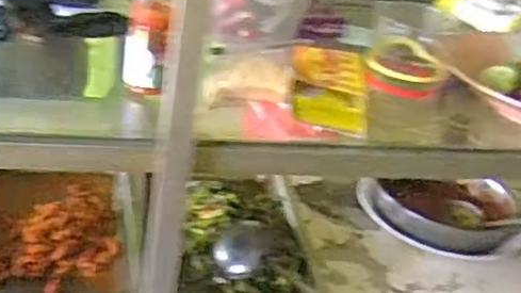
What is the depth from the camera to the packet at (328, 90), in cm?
58.0
